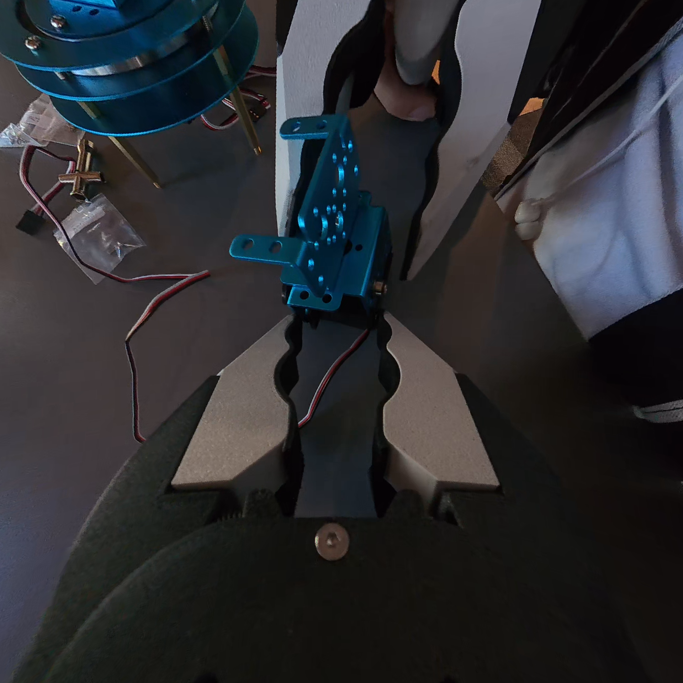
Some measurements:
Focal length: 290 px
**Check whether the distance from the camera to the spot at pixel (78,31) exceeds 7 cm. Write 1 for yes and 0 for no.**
1

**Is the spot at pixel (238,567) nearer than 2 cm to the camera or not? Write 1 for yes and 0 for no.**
0

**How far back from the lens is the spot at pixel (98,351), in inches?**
The depth is 6.4 in.

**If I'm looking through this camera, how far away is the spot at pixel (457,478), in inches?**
Estimated at 2.5 in.

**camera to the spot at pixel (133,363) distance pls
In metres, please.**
0.159 m, roughly.

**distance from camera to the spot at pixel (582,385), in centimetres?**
Looks like 13.8 cm.

